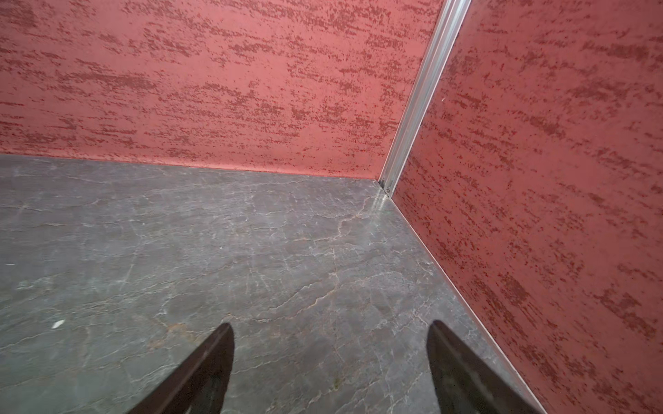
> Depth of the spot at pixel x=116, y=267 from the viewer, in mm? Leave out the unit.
261
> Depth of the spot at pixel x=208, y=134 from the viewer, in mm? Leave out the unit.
444
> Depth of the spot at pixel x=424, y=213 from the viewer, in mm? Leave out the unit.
499
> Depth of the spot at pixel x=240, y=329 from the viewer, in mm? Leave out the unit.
239
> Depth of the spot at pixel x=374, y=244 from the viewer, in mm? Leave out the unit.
386
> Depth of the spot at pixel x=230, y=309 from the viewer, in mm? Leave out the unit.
252
